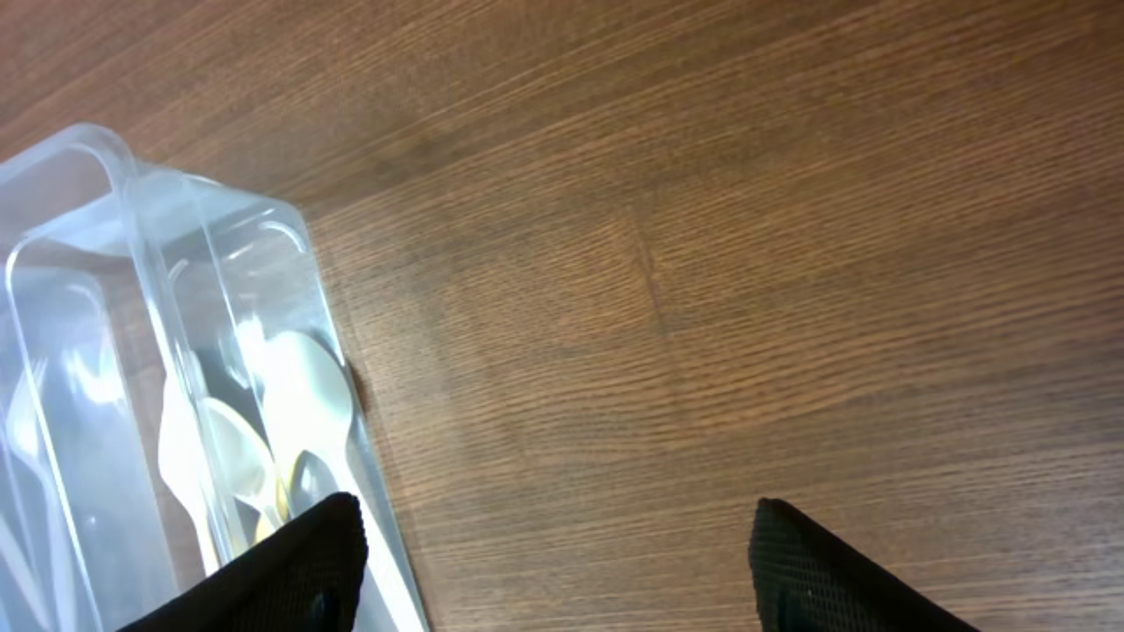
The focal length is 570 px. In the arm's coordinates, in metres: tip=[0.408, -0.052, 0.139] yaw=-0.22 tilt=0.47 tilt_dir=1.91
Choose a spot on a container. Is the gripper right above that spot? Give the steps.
Container: at (108, 341)
Where the gripper would land: (652, 385)
Offset right in the image ~ -0.319 m
Offset up in the image ~ 0.009 m
Image right, in the arm's axes = (cos(yaw), sin(yaw)) = (cos(-0.22), sin(-0.22)) = (0.976, -0.218)
Image up, in the arm's axes = (-sin(yaw), cos(yaw)) = (0.218, 0.976)
Move = offset right * image right + offset up * image up = -0.319 * (0.976, -0.218) + 0.009 * (0.218, 0.976) = (-0.309, 0.078) m
Goal = tip + move = (0.408, -0.052) + (-0.309, 0.078) = (0.099, 0.026) m
Distance to move = sqrt((-0.309)**2 + 0.078**2) = 0.319 m
Lined up (within 0.02 m)? 0.319 >= 0.02, so no
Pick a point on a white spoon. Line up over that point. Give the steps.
White spoon: at (306, 404)
Where the gripper would land: (652, 385)
Offset right in the image ~ -0.168 m
Offset up in the image ~ -0.017 m
Image right, in the arm's axes = (cos(yaw), sin(yaw)) = (cos(-0.22), sin(-0.22)) = (0.976, -0.218)
Image up, in the arm's axes = (-sin(yaw), cos(yaw)) = (0.218, 0.976)
Move = offset right * image right + offset up * image up = -0.168 * (0.976, -0.218) + (-0.017) * (0.218, 0.976) = (-0.168, 0.020) m
Goal = tip + move = (0.408, -0.052) + (-0.168, 0.020) = (0.240, -0.032) m
Distance to move = sqrt((-0.168)**2 + 0.020**2) = 0.169 m
Already lined up (within 0.02 m)? 0.169 >= 0.02, so no
